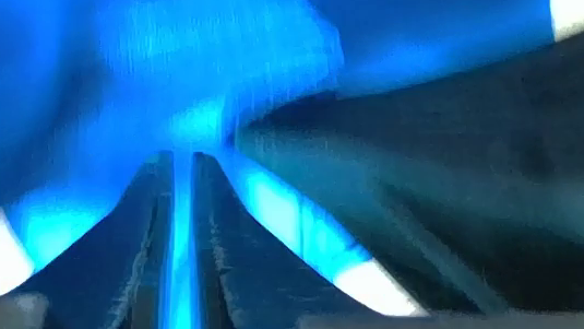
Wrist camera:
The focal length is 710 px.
Q: How far is the point at (x=39, y=233) from me, looking through this camera?
Options: 625 mm | 310 mm | 1261 mm | 154 mm
A: 154 mm
Q: Is the point at (x=322, y=285) located more distant from the camera compared to the point at (x=127, y=167)?
Options: Yes | No
A: No
Q: Tell me which of the point at (x=78, y=43) and the point at (x=355, y=215) sits nearer to the lens.
Options: the point at (x=78, y=43) | the point at (x=355, y=215)
A: the point at (x=78, y=43)
Q: Tell me how far it is between the point at (x=322, y=285) and the point at (x=442, y=79).
Options: 140 mm | 67 mm | 32 mm
A: 67 mm
Q: distance from camera to the point at (x=74, y=305)?
Options: 74 mm | 43 mm | 127 mm
A: 74 mm
Q: distance from camera to the point at (x=442, y=79)?
Options: 304 mm | 140 mm
A: 140 mm
